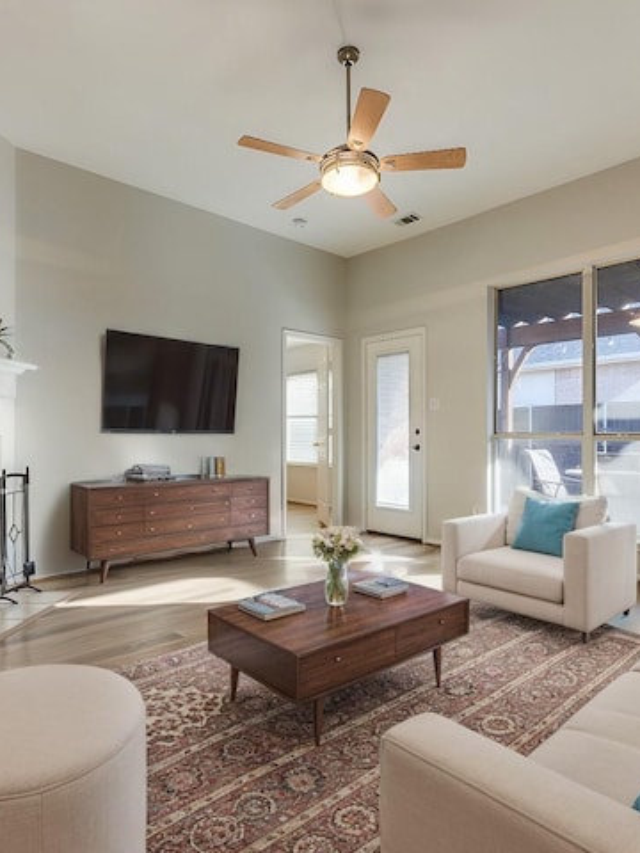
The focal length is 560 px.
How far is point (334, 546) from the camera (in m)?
2.49
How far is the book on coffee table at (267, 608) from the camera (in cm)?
242.4
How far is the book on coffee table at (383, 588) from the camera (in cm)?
273.5
